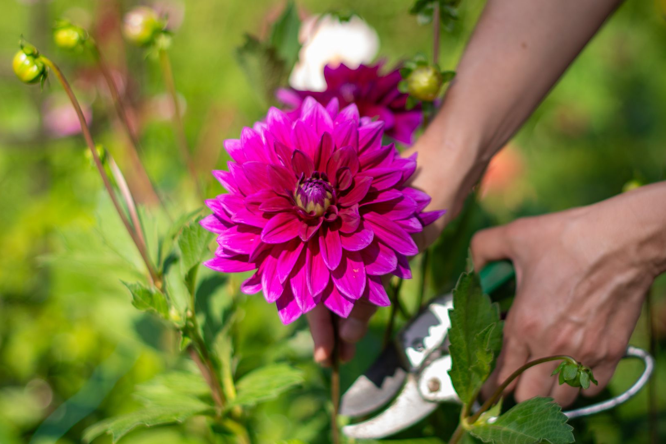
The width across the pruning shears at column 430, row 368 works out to 6.8 cm.
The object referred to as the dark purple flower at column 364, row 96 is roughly 9.9 cm long.
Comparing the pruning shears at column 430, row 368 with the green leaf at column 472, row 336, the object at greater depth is the pruning shears.
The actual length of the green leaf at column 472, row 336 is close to 7.3 cm.
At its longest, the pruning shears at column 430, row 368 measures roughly 20.9 cm.
